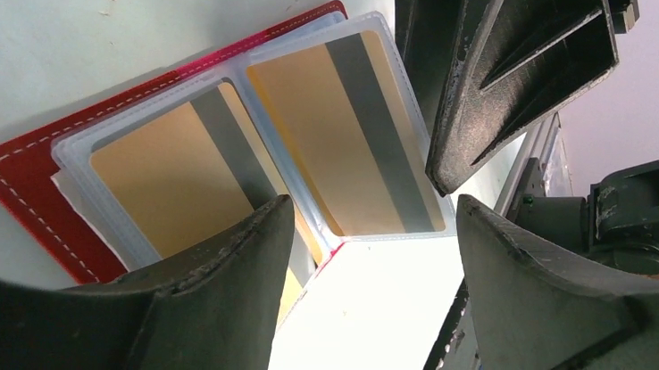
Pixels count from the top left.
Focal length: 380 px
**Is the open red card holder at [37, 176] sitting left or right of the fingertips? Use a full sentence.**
Horizontally, the open red card holder at [37, 176] is offset from the gripper to the left.

